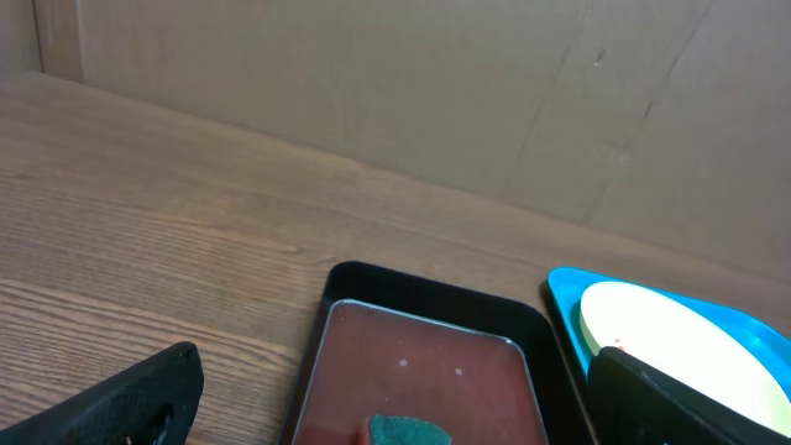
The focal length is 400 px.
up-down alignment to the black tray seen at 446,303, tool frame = 141 mm down
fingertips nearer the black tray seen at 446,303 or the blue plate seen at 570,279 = black tray
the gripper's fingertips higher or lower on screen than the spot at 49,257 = lower
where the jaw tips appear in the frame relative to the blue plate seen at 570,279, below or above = below
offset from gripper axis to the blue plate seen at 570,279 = 203 mm right, then 194 mm down
